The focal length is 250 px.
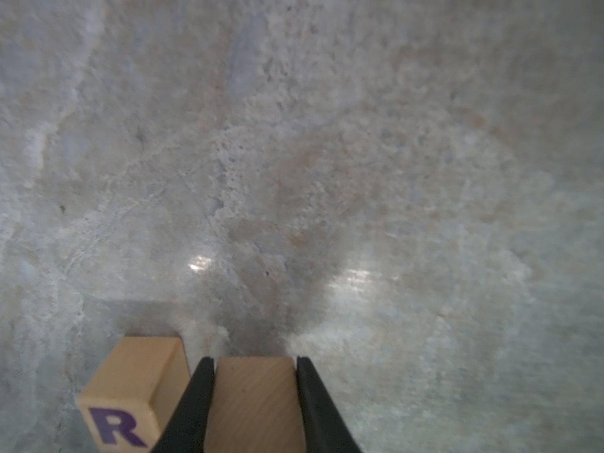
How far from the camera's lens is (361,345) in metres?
0.111

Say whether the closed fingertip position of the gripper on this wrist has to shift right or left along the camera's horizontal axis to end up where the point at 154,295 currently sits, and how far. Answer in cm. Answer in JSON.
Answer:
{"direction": "left", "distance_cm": 4.9}

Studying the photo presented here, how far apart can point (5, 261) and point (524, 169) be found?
196 millimetres

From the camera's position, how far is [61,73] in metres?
0.069

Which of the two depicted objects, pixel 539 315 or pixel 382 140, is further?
pixel 539 315

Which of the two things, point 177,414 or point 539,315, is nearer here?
point 177,414

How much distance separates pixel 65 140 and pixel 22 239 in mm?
48

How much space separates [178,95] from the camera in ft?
0.242

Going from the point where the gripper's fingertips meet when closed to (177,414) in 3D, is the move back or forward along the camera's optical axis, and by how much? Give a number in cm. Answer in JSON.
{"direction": "back", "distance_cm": 3.1}

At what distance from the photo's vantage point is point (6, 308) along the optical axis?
0.330 feet

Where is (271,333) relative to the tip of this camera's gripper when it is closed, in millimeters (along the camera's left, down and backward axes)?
(0, -8, -14)

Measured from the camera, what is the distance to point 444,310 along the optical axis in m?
0.105

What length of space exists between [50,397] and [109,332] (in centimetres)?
6.9

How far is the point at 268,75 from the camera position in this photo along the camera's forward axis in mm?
74

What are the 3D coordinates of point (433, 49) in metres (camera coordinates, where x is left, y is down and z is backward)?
(-0.034, -0.044, -0.074)

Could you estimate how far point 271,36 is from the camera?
2.76 inches

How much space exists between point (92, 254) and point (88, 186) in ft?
0.090

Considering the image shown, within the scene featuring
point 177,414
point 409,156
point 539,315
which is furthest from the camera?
point 539,315

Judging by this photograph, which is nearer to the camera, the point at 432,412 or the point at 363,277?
the point at 363,277

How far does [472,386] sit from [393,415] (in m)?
0.035

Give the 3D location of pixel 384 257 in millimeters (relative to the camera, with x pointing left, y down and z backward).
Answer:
(-28, 10, -96)

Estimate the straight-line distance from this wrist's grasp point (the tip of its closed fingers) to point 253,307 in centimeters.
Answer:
2.2

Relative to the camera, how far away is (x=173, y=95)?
0.074 metres

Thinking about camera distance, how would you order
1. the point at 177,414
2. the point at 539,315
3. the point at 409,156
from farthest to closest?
the point at 539,315, the point at 409,156, the point at 177,414

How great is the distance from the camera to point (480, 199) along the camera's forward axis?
90 millimetres

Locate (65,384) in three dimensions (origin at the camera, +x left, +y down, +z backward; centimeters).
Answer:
(12.7, 8.0, -11.9)

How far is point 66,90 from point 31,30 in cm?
1.7
